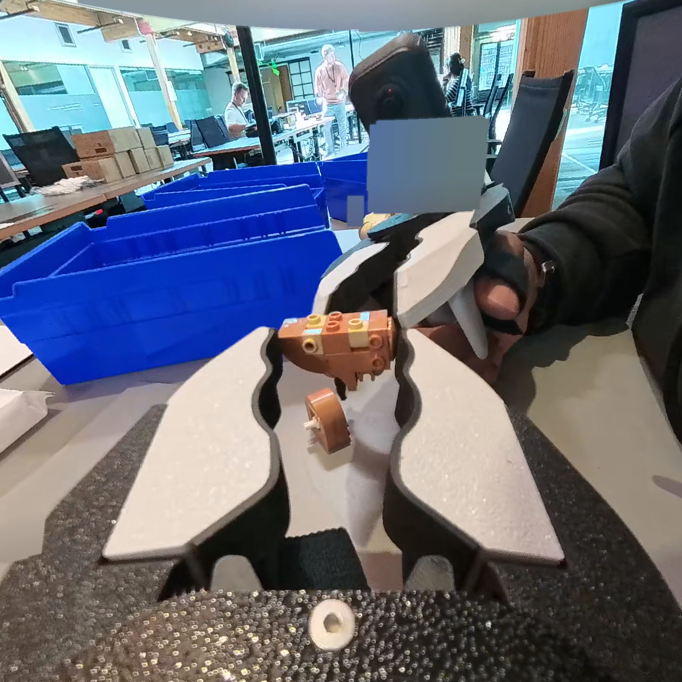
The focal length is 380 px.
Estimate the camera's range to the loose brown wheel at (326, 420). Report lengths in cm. 23.3 centimetres
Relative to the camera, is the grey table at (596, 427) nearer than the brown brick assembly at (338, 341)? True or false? false
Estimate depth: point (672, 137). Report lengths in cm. 24.4 centimetres
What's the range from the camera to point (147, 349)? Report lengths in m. 0.341 metres
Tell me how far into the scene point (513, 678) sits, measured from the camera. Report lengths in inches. 1.6 inches
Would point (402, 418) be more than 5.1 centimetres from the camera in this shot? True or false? true
